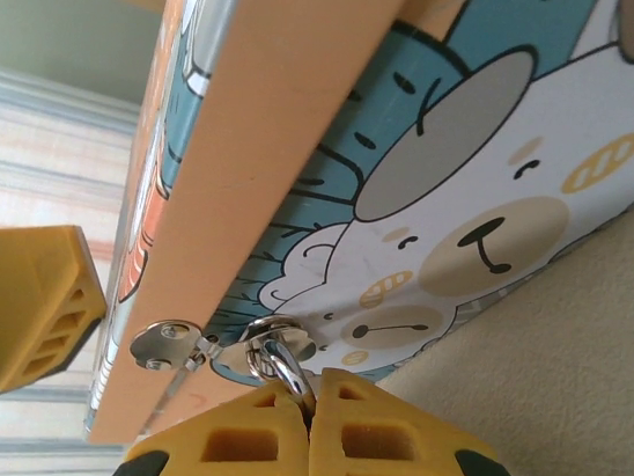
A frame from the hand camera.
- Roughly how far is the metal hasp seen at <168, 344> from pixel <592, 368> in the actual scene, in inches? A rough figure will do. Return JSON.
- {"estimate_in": 3}
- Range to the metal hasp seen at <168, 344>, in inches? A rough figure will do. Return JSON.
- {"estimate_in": 3}
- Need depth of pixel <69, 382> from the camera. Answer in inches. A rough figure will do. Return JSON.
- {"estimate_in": 27}
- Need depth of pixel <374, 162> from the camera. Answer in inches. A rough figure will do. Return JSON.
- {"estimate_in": 2}
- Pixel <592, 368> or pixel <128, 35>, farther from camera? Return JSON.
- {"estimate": "pixel <128, 35>"}
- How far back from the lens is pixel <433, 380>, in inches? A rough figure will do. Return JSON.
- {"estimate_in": 4}
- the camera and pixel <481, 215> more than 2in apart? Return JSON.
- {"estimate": true}
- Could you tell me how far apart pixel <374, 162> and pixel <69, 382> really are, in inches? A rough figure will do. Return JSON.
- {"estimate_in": 30}
